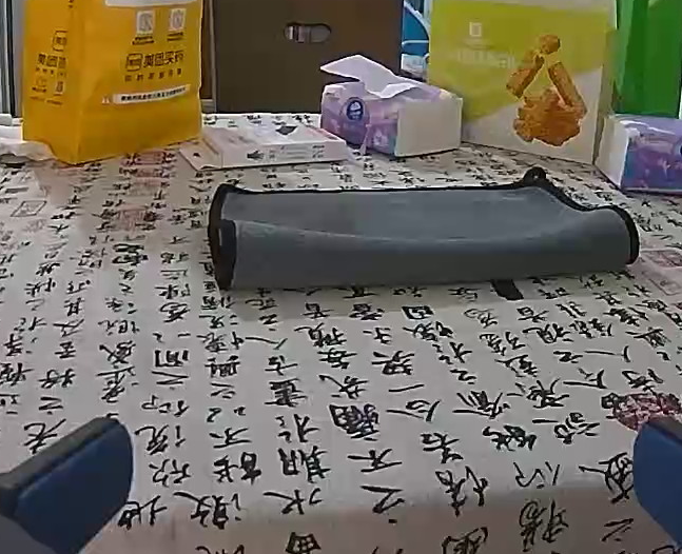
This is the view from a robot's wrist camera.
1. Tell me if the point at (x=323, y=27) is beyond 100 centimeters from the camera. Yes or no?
Yes
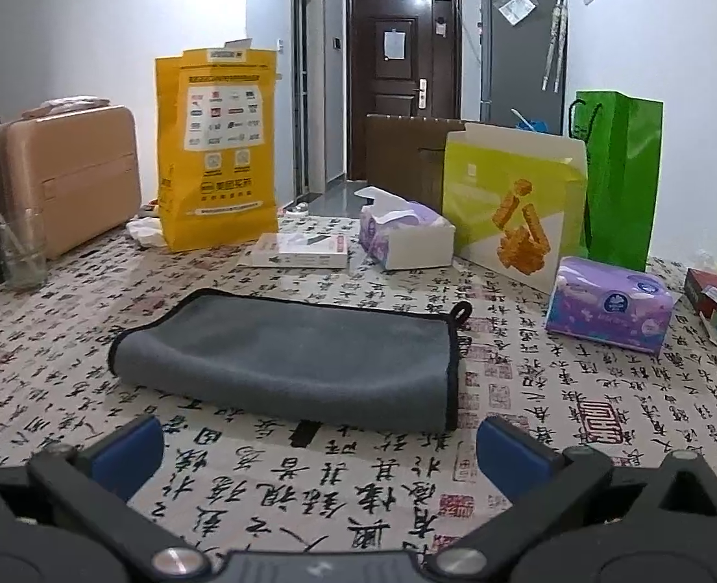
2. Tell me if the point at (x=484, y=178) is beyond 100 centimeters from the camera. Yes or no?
No
